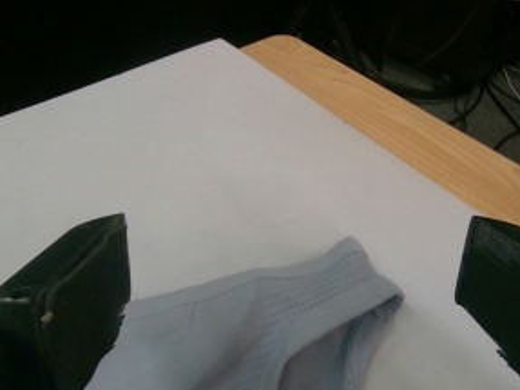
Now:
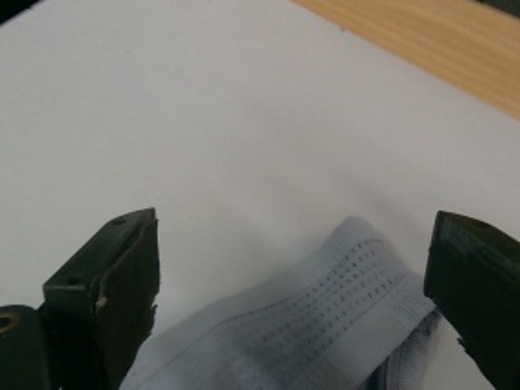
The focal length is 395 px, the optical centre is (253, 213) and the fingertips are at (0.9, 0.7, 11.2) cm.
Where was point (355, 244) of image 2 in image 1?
[349, 252]
